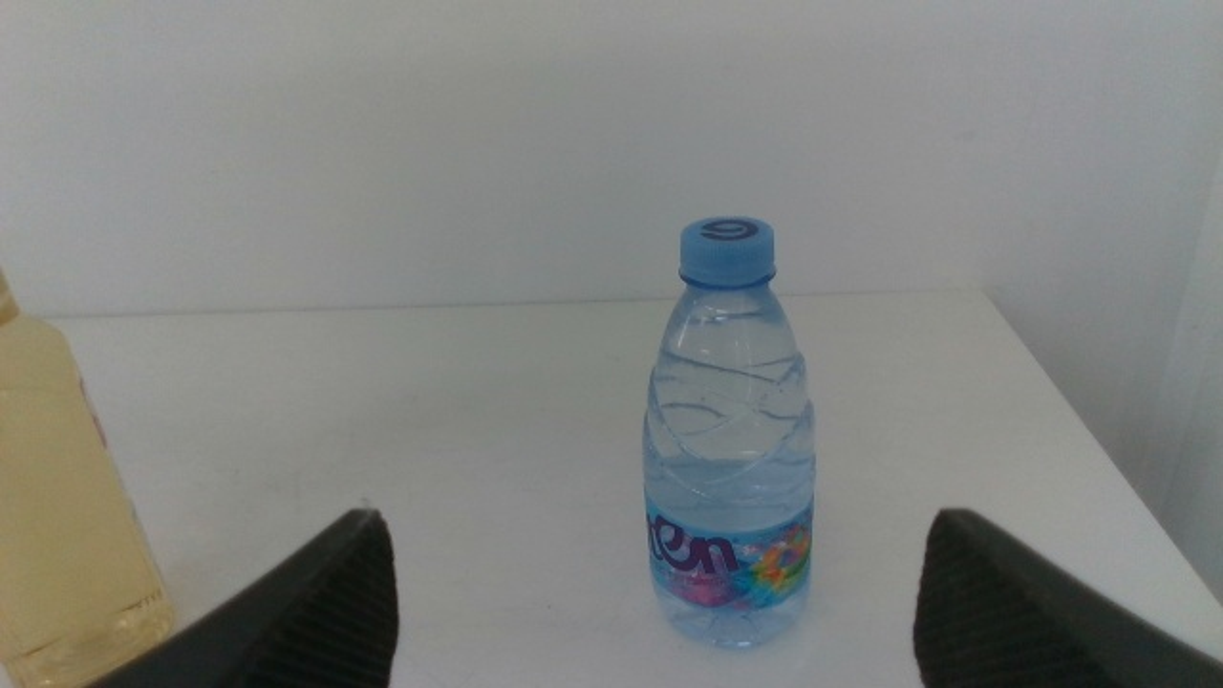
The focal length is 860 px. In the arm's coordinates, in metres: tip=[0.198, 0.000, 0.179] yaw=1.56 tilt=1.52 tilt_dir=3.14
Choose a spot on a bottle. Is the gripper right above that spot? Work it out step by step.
Bottle: at (729, 438)
Spot straight below the gripper: below the image
Error right in the image ≈ 0.029 m
Error up in the image ≈ 0.167 m
Image right, in the arm's axes = (cos(yaw), sin(yaw)) = (cos(1.56), sin(1.56)) = (0.011, 1.000)
Image up, in the arm's axes = (-sin(yaw), cos(yaw)) = (-1.000, 0.011)
Move = error right × image right + error up × image up = 0.029 × (0.011, 1.000) + 0.167 × (-1.000, 0.011) = (-0.167, 0.031) m
Target = tip + move = (0.198, 0.000) + (-0.167, 0.031) = (0.031, 0.031) m
Length of the move = √((-0.167)² + 0.031²) = 0.170 m
Lined up (within 0.02 m)? 0.170 ≥ 0.02, so no
